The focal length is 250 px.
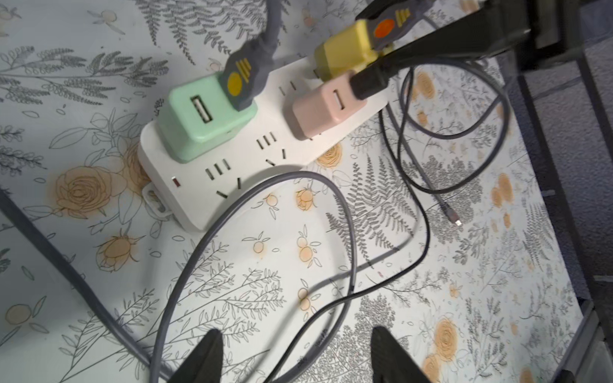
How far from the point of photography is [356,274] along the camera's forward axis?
0.24 m

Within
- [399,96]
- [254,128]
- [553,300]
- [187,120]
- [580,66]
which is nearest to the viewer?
[187,120]

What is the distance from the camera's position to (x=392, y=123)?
31.5 centimetres

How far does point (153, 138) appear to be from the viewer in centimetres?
14.2

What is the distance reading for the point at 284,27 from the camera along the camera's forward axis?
25.4 cm

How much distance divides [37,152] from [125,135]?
44 mm

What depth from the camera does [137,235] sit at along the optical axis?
155mm

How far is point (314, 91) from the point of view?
17.2cm

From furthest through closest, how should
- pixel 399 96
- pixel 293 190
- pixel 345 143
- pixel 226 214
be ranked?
pixel 399 96 > pixel 345 143 > pixel 293 190 > pixel 226 214

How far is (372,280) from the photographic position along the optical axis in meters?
0.25

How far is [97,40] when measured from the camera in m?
0.16

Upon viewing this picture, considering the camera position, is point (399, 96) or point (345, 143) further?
point (399, 96)

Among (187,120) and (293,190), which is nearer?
(187,120)

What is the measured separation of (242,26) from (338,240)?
0.20m

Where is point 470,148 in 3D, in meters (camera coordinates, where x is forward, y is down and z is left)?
(0.404, -0.061, -0.248)

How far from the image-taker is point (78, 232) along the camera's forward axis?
0.14 m

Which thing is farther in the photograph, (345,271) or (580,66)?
(580,66)

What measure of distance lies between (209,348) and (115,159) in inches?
5.37

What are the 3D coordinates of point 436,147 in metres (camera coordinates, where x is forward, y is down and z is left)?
(0.356, -0.055, -0.174)

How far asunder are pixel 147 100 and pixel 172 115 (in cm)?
7.7

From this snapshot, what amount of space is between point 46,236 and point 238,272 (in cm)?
11.0

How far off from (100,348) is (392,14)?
0.821ft

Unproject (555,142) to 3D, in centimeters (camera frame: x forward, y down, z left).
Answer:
(54.2, -9.3, -49.9)
